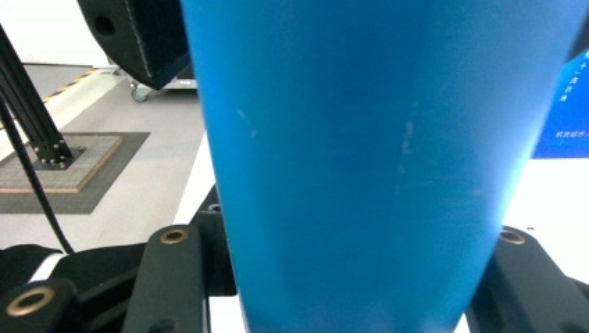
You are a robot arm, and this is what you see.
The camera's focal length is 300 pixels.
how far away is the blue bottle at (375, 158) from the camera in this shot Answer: About 4.3cm from the camera.
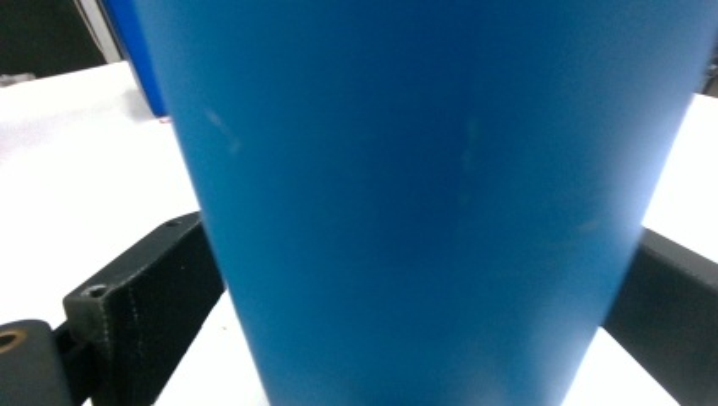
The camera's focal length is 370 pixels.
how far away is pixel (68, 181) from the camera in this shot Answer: About 24.8cm from the camera.
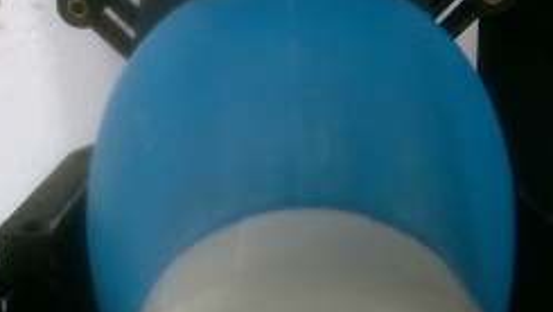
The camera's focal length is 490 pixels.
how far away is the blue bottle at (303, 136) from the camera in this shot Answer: About 6.9cm from the camera.
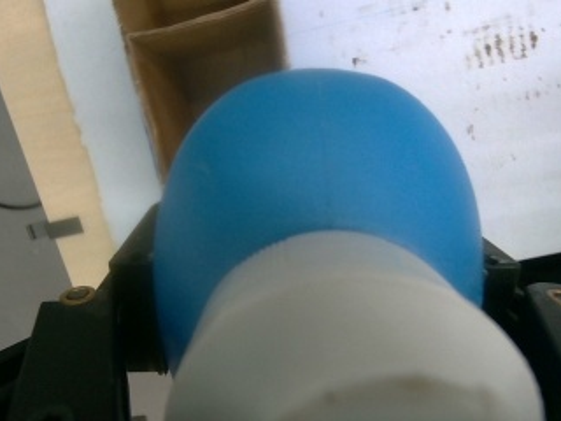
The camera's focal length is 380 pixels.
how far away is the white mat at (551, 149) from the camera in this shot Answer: About 43.0cm from the camera.
